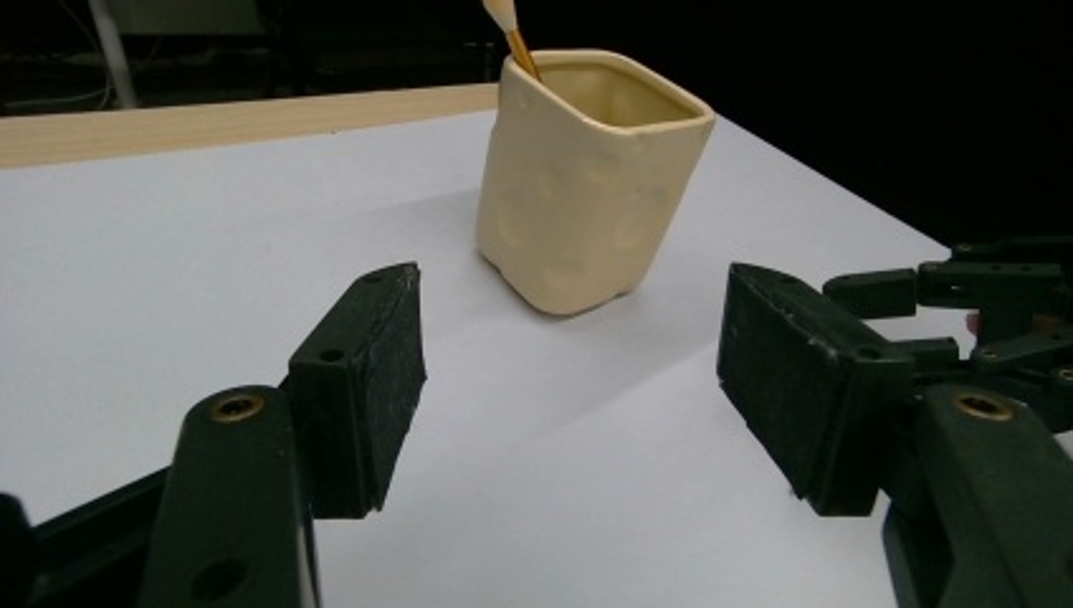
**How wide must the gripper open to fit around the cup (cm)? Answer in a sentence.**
The width of the cup is 9.8 centimeters.

